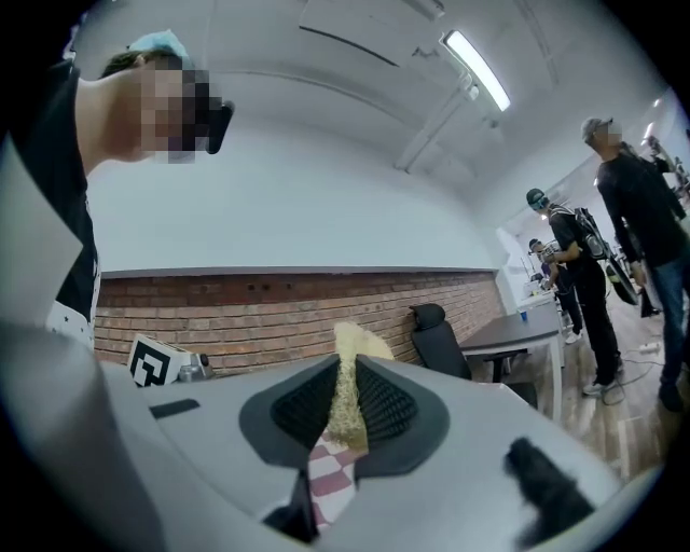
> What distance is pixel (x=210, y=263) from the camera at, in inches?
Its depth is about 23.5 inches.
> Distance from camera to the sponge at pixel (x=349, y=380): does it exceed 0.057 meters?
Yes.
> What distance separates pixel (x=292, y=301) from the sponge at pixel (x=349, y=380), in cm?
Around 79.0 centimeters, point to point.
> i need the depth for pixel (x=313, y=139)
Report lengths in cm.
130.3 centimeters.
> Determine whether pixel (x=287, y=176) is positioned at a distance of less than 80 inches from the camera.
Yes.
